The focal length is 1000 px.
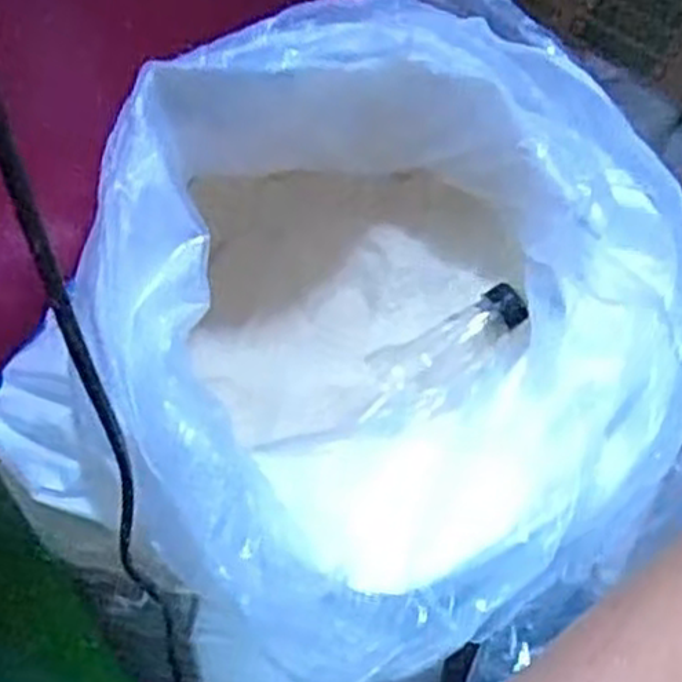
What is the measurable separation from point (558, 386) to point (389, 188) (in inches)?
8.98

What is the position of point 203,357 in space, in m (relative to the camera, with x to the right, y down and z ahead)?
(-0.097, 0.012, 0.717)

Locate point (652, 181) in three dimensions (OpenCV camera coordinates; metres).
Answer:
(0.174, -0.089, 0.542)

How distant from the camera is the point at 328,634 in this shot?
1.514 ft

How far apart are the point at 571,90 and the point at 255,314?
282mm

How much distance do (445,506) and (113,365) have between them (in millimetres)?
215

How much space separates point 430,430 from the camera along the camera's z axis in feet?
1.849

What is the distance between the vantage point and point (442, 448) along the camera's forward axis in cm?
56.7

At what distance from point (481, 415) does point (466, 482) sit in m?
0.045

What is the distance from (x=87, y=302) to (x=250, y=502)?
0.127 m

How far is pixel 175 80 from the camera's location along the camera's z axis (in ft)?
1.819

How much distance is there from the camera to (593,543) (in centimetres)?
48.4

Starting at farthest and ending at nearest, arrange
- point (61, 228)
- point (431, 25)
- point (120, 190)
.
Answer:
1. point (61, 228)
2. point (431, 25)
3. point (120, 190)

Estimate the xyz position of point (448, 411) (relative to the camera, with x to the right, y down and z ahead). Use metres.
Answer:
(0.060, 0.040, 0.557)

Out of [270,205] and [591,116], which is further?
[270,205]

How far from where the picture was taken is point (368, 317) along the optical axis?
72.3 centimetres

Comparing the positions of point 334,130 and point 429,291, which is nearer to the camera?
point 334,130

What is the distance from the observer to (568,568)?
1.565 feet

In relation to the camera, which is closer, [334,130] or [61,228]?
[334,130]

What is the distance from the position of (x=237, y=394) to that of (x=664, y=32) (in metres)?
0.475

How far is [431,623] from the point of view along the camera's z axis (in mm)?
457

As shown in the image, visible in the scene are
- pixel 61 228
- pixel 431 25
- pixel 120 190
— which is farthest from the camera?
pixel 61 228

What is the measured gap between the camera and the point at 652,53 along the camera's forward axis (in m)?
0.855
